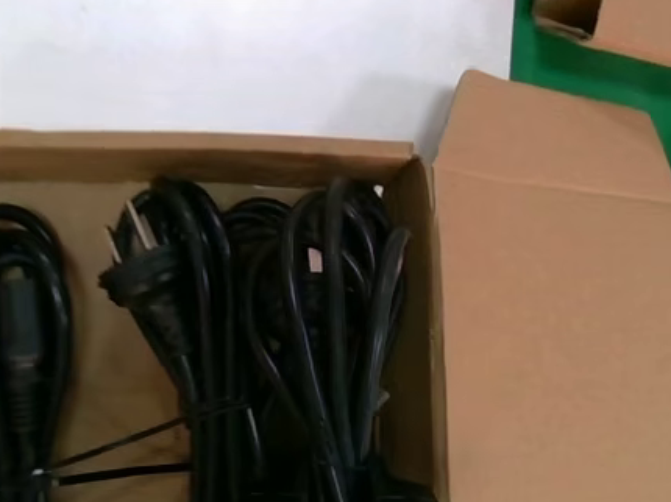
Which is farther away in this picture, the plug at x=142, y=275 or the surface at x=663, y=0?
The surface at x=663, y=0
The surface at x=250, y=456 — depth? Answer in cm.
~23.7cm
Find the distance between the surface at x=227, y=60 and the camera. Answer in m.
~0.280m
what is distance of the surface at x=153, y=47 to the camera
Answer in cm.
~27.3cm
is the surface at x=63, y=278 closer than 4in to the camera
No
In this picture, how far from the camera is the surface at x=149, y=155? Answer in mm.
~225mm
